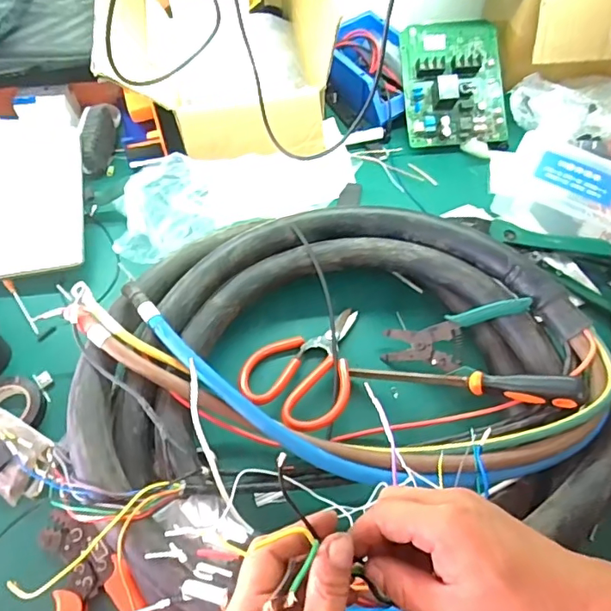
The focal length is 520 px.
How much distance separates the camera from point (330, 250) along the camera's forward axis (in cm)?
63.7

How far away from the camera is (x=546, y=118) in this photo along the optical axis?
0.80 meters

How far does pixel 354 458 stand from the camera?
1.677 feet

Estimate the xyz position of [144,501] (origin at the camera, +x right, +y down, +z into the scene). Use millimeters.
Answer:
(-141, 172, 457)

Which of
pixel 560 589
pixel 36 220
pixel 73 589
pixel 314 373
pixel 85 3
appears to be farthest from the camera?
pixel 85 3

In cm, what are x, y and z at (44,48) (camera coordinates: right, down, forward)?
(-37.1, -36.4, 74.1)

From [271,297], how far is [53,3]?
555 millimetres

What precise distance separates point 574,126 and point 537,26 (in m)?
0.16

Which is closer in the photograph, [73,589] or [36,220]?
[73,589]

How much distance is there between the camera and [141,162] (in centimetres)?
76.9

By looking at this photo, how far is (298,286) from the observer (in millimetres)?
695

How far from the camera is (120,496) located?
18.32 inches

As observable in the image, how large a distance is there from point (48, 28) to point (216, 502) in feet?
2.30

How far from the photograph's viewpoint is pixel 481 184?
77.5cm

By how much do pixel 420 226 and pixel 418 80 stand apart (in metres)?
0.32

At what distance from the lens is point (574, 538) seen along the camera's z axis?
17.28 inches

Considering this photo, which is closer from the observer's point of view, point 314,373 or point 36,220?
point 314,373

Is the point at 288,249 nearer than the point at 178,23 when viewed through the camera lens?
Yes

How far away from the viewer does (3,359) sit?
622 mm

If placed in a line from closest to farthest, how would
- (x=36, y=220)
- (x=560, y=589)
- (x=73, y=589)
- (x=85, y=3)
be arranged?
(x=560, y=589)
(x=73, y=589)
(x=36, y=220)
(x=85, y=3)

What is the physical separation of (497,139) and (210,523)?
2.234ft

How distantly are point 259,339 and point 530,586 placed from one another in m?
0.46

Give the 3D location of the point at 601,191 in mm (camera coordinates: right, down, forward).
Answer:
(391, -151, 689)
